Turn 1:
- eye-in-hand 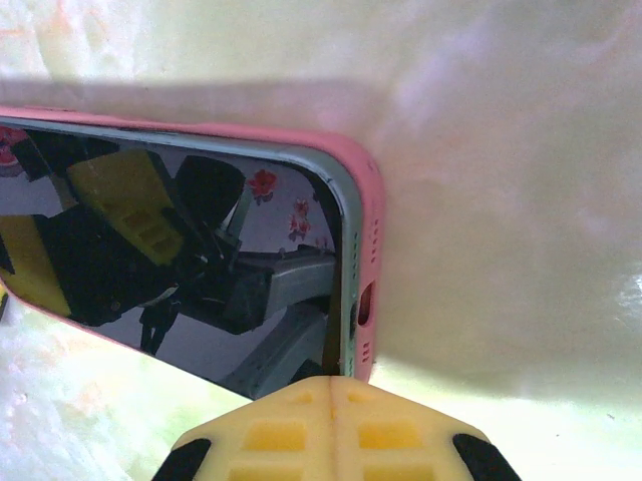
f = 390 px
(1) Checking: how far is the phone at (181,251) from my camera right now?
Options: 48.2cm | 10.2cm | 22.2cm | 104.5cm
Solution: 10.2cm
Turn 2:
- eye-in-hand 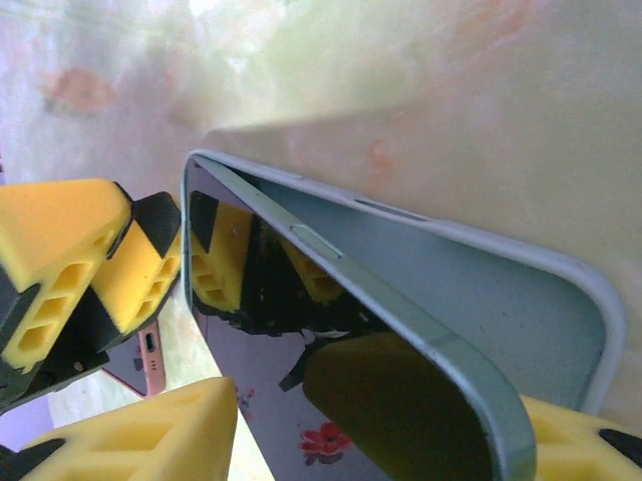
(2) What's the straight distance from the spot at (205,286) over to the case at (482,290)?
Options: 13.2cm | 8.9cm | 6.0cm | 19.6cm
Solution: 8.9cm
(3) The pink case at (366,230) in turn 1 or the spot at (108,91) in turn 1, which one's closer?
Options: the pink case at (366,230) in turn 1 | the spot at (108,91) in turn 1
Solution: the pink case at (366,230) in turn 1
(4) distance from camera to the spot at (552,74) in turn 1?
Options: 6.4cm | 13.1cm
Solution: 6.4cm
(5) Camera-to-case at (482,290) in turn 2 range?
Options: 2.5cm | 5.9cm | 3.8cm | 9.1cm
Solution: 9.1cm
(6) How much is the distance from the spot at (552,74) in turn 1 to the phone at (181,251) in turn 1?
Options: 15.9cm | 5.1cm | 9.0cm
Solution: 9.0cm
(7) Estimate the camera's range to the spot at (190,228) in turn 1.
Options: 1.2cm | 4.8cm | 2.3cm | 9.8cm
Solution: 9.8cm
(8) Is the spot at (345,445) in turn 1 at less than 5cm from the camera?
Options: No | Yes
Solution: No
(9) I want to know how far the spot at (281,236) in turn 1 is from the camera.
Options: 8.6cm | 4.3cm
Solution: 8.6cm
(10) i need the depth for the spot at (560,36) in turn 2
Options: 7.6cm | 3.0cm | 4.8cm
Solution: 7.6cm
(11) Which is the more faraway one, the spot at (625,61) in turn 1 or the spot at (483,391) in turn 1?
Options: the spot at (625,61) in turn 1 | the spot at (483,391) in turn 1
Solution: the spot at (483,391) in turn 1
